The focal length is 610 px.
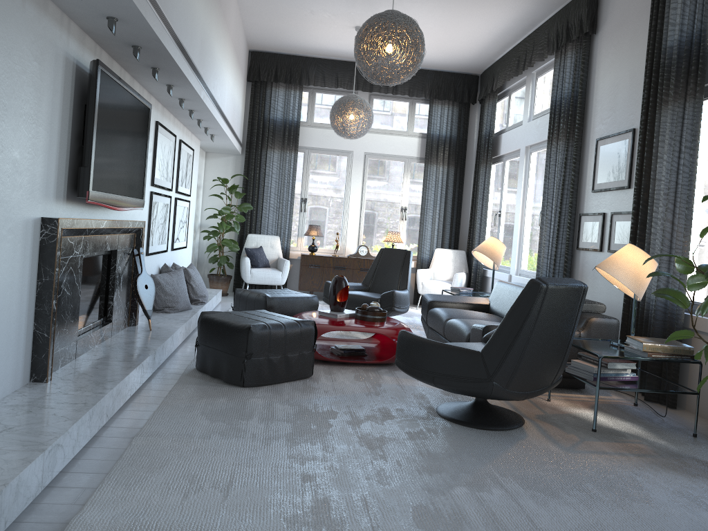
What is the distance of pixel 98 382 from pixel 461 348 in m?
1.76

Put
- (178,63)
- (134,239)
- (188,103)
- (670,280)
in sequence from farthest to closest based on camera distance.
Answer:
(188,103) > (134,239) > (670,280) > (178,63)

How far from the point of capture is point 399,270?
20.7ft

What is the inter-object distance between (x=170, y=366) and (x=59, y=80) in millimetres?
1908

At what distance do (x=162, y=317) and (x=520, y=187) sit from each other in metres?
4.24

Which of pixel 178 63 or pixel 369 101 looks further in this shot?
pixel 369 101

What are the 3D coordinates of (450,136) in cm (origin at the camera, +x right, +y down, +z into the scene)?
(136, -147, 862)

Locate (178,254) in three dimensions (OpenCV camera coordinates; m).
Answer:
(-1.83, 0.14, 6.36)

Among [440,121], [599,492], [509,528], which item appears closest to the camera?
[509,528]

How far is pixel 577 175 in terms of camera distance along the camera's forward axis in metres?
5.54

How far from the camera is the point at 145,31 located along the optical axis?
122 inches

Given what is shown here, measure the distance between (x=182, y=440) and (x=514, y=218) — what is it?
18.1ft

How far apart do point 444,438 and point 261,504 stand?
44.9 inches

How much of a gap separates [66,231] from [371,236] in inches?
233

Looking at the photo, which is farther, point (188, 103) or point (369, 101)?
point (369, 101)

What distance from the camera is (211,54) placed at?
5.00 m

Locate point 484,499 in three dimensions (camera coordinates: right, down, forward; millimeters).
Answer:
(482, 957, 2267)

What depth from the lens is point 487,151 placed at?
26.4ft

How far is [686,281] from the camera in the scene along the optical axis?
385cm

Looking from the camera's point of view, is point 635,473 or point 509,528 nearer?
point 509,528

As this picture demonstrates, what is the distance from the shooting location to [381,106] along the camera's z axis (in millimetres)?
8644

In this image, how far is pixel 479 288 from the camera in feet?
26.0

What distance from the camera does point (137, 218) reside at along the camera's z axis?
459 cm
